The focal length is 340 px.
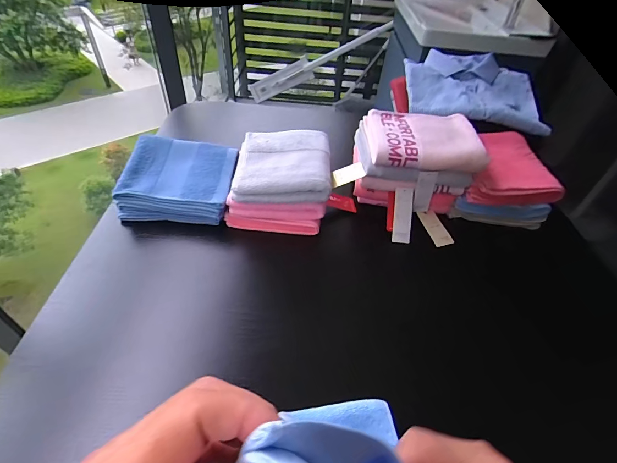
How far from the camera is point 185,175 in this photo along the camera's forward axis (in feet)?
1.989

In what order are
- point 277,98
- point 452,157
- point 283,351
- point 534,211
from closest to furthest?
point 452,157
point 534,211
point 283,351
point 277,98

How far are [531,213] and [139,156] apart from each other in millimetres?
732

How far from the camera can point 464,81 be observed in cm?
75.5

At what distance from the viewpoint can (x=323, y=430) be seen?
0.153m

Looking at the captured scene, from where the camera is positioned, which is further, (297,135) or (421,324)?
(421,324)

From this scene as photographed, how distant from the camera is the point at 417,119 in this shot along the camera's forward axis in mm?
633

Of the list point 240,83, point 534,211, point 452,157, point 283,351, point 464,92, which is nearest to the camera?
point 452,157

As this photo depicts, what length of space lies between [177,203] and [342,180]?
0.949 ft

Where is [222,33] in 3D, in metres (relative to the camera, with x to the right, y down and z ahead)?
(-0.508, -1.175, 2.009)

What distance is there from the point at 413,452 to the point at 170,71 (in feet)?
4.533

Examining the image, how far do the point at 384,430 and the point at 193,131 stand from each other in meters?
1.312

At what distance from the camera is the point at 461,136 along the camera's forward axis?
1.928 feet

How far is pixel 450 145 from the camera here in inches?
22.24

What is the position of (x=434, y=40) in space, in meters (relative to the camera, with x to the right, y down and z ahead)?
(0.443, -0.671, 1.191)

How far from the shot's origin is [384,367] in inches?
28.44

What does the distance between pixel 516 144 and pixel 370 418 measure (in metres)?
0.574

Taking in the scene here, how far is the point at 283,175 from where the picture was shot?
55.9 cm

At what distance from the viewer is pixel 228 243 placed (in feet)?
2.611

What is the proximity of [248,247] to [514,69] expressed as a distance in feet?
2.498

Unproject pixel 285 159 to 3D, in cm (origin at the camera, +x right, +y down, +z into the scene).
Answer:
(-4.1, -13.0, 61.0)

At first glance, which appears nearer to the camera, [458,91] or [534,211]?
[534,211]

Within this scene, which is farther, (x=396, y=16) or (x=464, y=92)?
(x=396, y=16)
